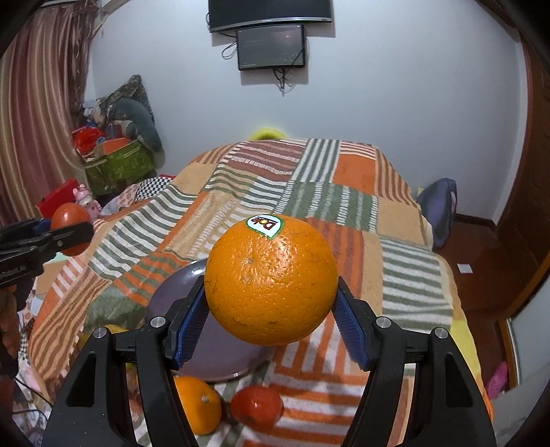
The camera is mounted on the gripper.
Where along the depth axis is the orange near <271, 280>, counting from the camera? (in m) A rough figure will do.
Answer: 0.08 metres.
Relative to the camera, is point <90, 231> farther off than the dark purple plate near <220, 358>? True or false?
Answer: False.
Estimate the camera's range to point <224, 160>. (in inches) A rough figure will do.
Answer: 22 inches.
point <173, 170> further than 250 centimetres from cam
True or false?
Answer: False.
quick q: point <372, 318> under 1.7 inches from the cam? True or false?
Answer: False.
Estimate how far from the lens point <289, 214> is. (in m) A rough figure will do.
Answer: 0.44 metres.
